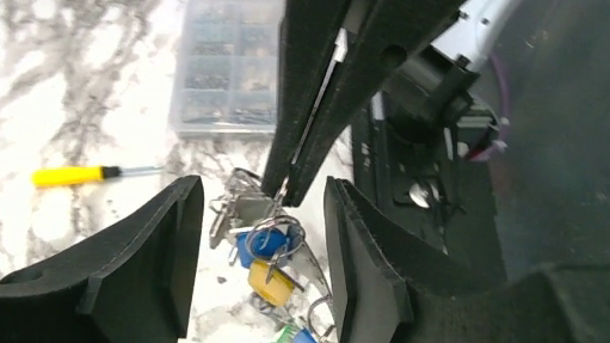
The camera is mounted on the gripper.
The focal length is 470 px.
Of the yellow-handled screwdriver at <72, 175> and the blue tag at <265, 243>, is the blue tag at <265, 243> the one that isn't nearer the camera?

No.

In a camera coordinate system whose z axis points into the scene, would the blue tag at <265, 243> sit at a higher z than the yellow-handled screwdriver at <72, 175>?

No.

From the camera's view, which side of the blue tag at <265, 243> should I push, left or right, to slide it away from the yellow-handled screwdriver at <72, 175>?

Left.

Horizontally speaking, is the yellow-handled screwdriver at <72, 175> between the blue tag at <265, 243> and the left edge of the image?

Yes.

